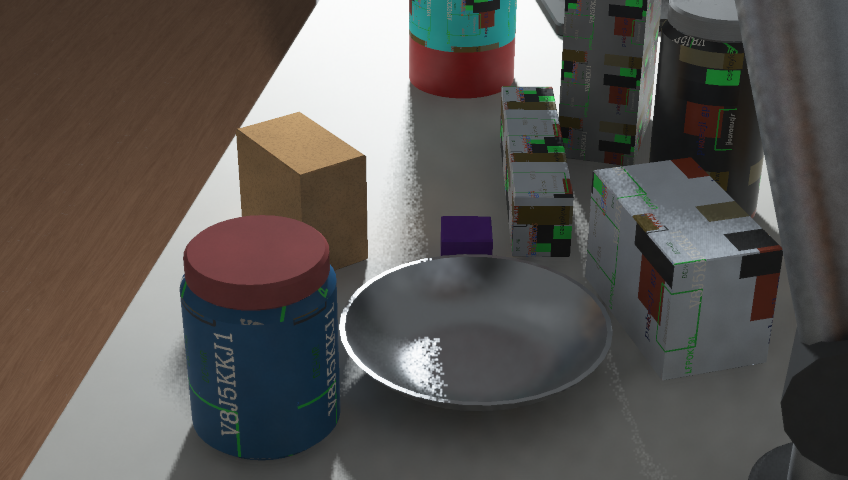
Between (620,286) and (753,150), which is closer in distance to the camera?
(620,286)

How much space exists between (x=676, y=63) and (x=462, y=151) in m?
0.212

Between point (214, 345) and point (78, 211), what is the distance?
6.636ft

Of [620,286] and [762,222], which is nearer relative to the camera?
[620,286]

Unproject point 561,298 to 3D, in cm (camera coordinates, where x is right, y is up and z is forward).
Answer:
(8.3, -3.5, 84.6)

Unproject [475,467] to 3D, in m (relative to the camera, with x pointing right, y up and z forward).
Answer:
(0.027, -0.119, 0.737)

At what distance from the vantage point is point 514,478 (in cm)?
73.0

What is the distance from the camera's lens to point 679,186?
0.845 m

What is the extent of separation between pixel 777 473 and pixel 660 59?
0.333 m

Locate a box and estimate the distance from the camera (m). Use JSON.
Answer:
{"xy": [682, 267], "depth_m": 0.768}

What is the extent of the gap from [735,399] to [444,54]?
0.441m

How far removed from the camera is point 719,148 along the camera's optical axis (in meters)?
0.913

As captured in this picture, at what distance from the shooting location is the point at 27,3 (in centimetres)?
359.8

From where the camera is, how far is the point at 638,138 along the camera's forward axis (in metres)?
1.046

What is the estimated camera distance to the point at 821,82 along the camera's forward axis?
1.814 feet

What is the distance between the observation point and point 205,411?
73.2 cm

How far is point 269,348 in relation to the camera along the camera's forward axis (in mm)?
700
